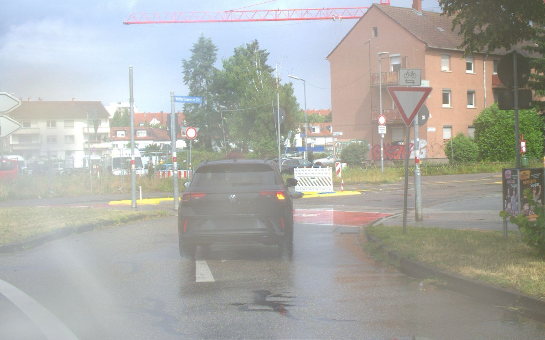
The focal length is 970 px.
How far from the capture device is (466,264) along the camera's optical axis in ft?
42.0

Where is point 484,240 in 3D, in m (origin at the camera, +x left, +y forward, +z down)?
(-3.60, 16.40, 1.25)

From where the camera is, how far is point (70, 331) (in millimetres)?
8636

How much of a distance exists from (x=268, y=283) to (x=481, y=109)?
65.6 meters

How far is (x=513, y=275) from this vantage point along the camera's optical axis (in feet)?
37.9

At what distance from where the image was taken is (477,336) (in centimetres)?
843

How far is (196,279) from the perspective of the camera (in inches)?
560

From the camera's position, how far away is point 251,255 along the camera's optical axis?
560 inches

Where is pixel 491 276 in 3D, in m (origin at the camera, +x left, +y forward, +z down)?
(-2.55, 11.25, 1.27)

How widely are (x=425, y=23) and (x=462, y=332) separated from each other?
69807mm

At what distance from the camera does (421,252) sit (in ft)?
45.1

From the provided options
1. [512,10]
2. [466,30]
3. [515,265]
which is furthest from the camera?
[466,30]

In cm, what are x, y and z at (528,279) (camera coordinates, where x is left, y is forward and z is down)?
(-295, 1113, 129)

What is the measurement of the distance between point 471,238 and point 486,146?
5439 cm

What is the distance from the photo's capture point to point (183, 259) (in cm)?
1423

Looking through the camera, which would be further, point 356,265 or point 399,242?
point 399,242

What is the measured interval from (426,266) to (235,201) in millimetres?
3054

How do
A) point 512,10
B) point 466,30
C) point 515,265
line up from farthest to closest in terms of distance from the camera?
point 466,30 → point 512,10 → point 515,265

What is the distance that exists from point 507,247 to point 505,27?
3.45m

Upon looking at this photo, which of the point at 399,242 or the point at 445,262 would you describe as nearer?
the point at 445,262

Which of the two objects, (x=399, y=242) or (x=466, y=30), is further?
(x=466, y=30)

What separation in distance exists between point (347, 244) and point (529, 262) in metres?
2.67

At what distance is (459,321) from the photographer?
9128 mm
